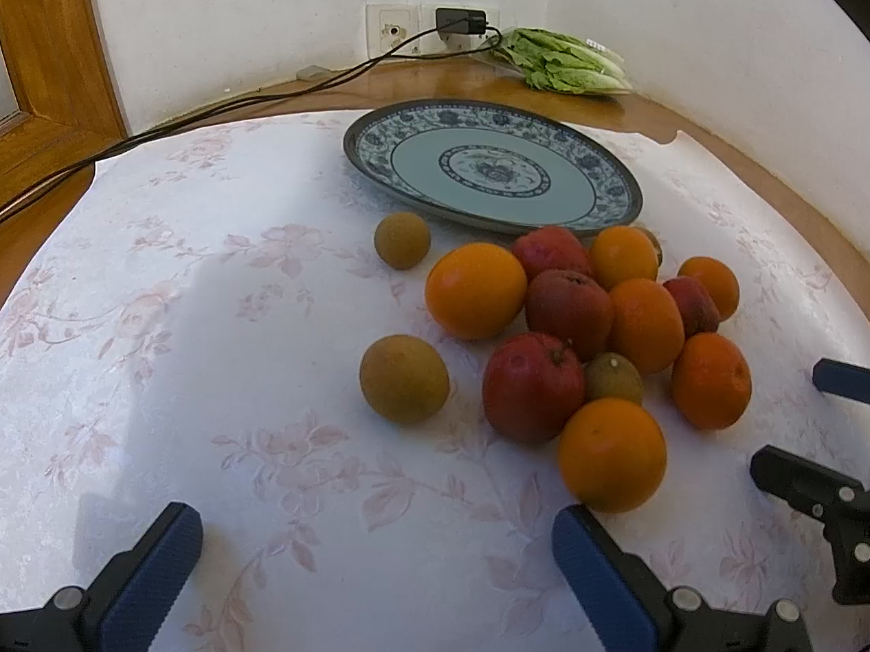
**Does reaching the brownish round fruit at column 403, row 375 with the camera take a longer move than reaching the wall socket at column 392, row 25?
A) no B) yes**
A) no

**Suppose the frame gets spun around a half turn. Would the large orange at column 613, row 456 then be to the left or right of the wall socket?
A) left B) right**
A) left

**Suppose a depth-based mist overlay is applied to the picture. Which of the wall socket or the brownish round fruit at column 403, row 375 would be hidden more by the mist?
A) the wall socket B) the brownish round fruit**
A) the wall socket

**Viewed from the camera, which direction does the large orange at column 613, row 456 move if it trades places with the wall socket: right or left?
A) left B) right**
A) left

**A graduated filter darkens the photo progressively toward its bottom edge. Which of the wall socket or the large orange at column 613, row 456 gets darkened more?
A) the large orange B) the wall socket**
A) the large orange

